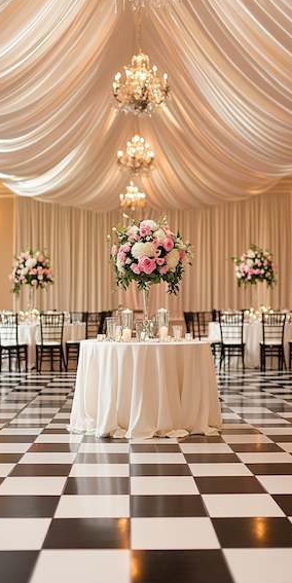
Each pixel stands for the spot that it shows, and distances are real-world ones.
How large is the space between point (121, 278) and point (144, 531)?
11.1ft

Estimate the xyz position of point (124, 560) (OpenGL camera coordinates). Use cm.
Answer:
(-8, -106, -322)

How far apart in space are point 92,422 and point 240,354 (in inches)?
283

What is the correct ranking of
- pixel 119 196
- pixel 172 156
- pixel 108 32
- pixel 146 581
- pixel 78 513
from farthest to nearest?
pixel 119 196 → pixel 172 156 → pixel 108 32 → pixel 78 513 → pixel 146 581

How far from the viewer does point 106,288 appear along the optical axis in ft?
58.3

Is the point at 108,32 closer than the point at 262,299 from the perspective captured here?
Yes

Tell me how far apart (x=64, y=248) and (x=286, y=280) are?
4805mm

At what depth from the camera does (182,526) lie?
3716mm

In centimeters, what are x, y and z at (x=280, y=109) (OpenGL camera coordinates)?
(133, 181, -810)

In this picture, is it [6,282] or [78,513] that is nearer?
[78,513]

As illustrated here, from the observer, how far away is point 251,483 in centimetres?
459

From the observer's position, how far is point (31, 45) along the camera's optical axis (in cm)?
672

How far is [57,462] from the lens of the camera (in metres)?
5.26

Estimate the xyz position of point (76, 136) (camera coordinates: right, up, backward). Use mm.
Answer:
(-882, 1972, -10385)

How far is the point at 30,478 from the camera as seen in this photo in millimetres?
4748

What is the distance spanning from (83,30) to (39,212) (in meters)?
10.2

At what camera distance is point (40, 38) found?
22.3 ft

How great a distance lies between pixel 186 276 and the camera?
58.3ft

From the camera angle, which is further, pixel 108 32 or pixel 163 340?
pixel 108 32

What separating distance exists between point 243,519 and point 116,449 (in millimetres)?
2007

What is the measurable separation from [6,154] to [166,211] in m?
7.81

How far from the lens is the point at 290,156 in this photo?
1049cm

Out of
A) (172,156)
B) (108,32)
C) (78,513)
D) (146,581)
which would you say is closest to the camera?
(146,581)
